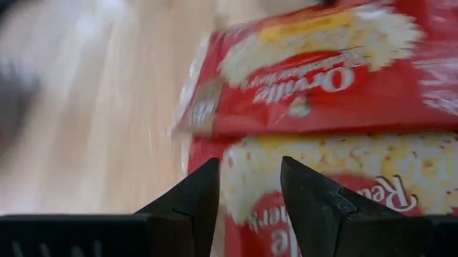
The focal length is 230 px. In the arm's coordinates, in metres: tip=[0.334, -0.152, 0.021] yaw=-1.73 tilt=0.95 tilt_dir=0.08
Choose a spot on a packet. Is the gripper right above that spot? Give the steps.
Packet: pixel (396, 167)
Going straight down, the gripper lands at: (259, 181)
Offset right in the image ≈ 0.062 m
Offset up in the image ≈ -0.003 m
Image right, in the arm's axes = (cos(yaw), sin(yaw)) = (cos(-1.73), sin(-1.73)) = (-0.159, -0.987)
Image up, in the arm's axes = (-sin(yaw), cos(yaw)) = (0.987, -0.159)
Move = offset right × image right + offset up × image up = 0.062 × (-0.159, -0.987) + (-0.003) × (0.987, -0.159) = (-0.013, -0.061) m
New position = tip + move = (0.334, -0.152) + (-0.013, -0.061) = (0.321, -0.213) m
Distance to move = √((-0.013)² + (-0.061)²) = 0.062 m
Lined up (within 0.02 m)? 0.062 ≥ 0.02, so no
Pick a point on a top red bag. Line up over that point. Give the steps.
Top red bag: pixel (344, 68)
Going straight down, the gripper lands at: (259, 181)
Offset right in the image ≈ 0.056 m
Offset up in the image ≈ 0.061 m
Image right, in the arm's axes = (cos(yaw), sin(yaw)) = (cos(-1.73), sin(-1.73)) = (-0.159, -0.987)
Image up, in the arm's axes = (-sin(yaw), cos(yaw)) = (0.987, -0.159)
Move = offset right × image right + offset up × image up = 0.056 × (-0.159, -0.987) + 0.061 × (0.987, -0.159) = (0.051, -0.065) m
New position = tip + move = (0.334, -0.152) + (0.051, -0.065) = (0.385, -0.217) m
Distance to move = √(0.051² + (-0.065)²) = 0.083 m
Lined up already (within 0.02 m)? 0.083 ≥ 0.02, so no
